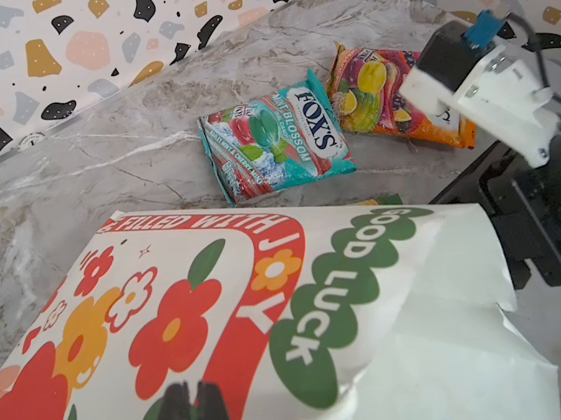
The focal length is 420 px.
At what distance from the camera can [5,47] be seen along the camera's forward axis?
1.404 feet

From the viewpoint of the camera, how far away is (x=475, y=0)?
668 mm

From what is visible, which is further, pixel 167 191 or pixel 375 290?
pixel 167 191

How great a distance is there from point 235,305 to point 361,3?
61.3 centimetres

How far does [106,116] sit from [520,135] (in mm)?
448

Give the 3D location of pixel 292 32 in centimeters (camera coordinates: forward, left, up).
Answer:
(60.8, -1.3, 24.2)

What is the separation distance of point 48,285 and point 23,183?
0.142 meters

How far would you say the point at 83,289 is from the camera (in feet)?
0.677

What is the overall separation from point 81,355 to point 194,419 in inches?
4.23

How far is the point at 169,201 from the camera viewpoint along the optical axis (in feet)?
1.464

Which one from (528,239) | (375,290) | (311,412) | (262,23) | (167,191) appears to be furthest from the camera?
(262,23)

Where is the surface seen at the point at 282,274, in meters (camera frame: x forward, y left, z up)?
(0.141, 0.001, -0.019)

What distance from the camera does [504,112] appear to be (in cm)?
26.9

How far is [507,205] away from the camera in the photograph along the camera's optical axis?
262 mm

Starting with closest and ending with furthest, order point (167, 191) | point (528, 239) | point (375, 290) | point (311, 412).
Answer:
point (311, 412) → point (375, 290) → point (528, 239) → point (167, 191)

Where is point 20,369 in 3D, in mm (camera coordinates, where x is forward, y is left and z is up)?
(187, 126, -72)

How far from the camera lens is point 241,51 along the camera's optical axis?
23.14 inches

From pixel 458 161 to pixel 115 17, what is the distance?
437mm

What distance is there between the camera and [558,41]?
0.621 m

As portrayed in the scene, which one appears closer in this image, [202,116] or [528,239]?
[528,239]

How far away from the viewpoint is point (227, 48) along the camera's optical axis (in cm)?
59.1

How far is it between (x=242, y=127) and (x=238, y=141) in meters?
0.019
